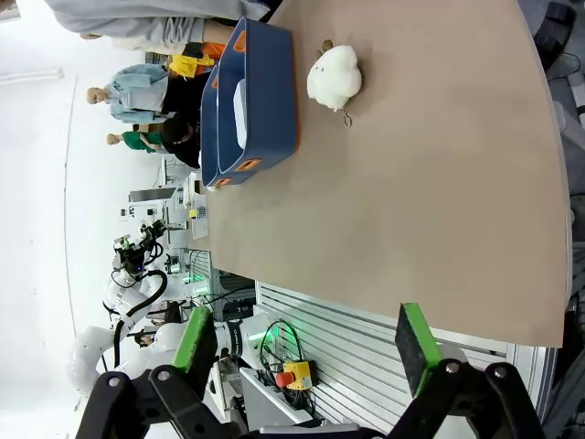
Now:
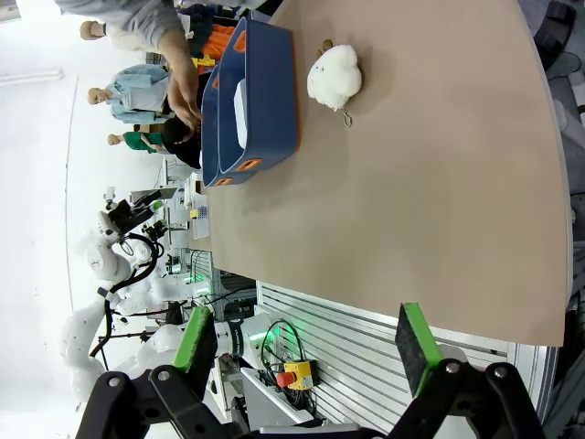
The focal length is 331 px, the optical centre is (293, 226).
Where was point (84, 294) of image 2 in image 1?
[82, 294]
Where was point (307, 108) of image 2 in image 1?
[307, 108]
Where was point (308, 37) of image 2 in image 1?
[308, 38]
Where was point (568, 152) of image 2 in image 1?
[567, 152]
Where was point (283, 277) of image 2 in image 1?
[282, 277]
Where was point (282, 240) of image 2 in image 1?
[282, 240]
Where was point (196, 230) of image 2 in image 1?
[196, 230]
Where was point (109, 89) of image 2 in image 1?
[108, 88]
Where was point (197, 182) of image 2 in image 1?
[196, 182]
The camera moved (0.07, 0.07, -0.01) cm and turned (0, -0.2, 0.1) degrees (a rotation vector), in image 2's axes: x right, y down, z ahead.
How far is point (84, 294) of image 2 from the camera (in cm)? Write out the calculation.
Match in image 1: (82, 294)
Lens distortion: too large to triangulate
Depth by eye: about 419.3 cm
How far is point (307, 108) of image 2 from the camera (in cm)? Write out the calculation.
Match in image 1: (307, 108)
Lens distortion: small
Corrected for the turn = (307, 108) rotated by (0, 0.2, -0.1) degrees = (308, 108)
Parallax in x = 308 - 307 = 1 px, too small to triangulate
Depth by eye: about 51.5 cm
